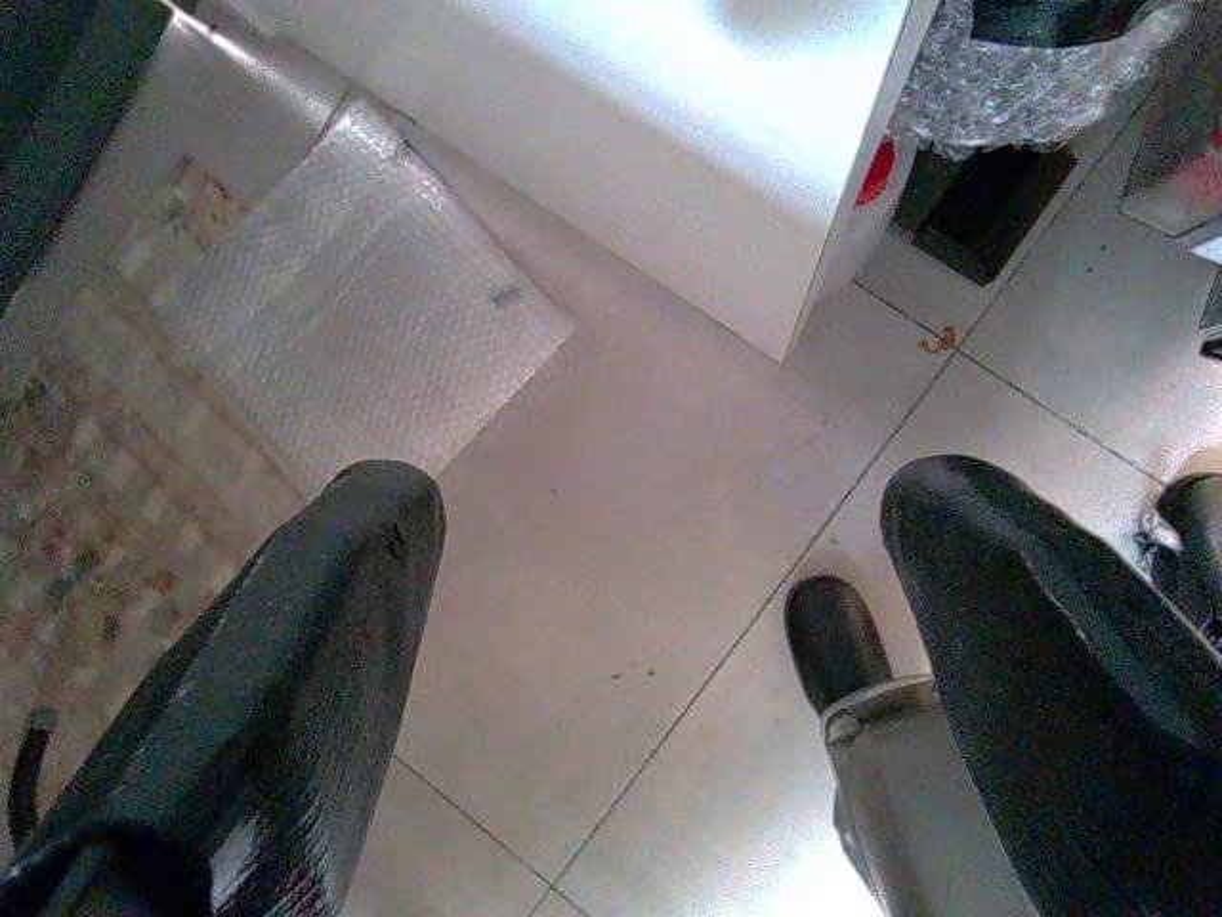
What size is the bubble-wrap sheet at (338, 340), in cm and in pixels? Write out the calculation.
Actual span: about 29.2 cm
Opposite edges: (249, 427), (471, 212)
Span in pixels = sqrt((471 - 249)^2 + (427 - 212)^2) = 309 px
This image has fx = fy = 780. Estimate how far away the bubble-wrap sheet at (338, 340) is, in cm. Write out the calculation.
Depth = focal length * actual span / span in pixels = 780 * 29.2 / 309 = 73.7 cm
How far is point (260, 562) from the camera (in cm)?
7.2
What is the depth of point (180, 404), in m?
0.750
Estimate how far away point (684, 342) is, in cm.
65.6
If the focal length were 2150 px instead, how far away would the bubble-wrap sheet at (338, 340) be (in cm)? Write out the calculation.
Depth = focal length * actual span / span in pixels = 2150 * 29.2 / 309 = 203.2 cm
